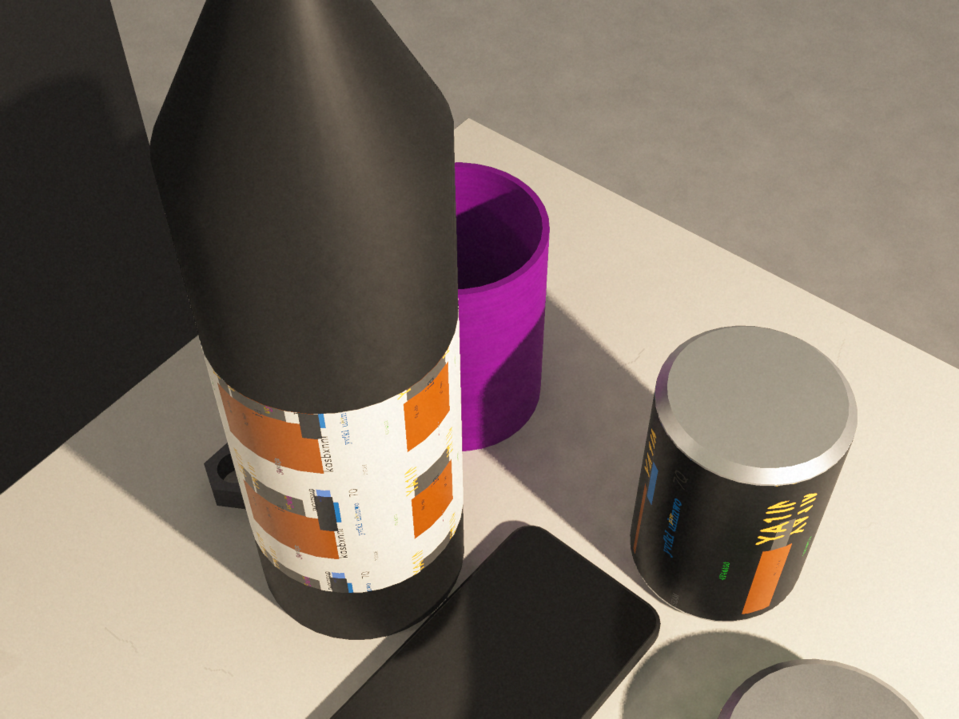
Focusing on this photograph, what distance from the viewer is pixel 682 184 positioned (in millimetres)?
1856

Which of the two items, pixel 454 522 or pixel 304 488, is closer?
pixel 304 488

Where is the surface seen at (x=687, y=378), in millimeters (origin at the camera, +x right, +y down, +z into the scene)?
(77, 7, 454)

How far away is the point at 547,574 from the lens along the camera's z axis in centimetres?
51.7

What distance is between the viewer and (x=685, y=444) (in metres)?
0.438

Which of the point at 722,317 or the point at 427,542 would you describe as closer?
the point at 427,542

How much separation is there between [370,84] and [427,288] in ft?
0.231

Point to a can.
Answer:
[738,470]

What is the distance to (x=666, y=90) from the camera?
2.000 meters

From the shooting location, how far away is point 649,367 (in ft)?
1.967

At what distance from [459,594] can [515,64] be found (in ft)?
5.402

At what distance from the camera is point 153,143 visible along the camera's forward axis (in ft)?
1.145

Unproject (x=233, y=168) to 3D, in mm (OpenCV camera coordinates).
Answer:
(-65, -50, 323)

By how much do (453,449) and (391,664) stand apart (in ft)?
0.330

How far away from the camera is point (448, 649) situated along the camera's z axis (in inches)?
19.49

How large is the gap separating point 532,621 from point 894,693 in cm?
14.2

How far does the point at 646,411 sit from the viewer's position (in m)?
0.582

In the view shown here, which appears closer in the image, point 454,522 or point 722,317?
point 454,522
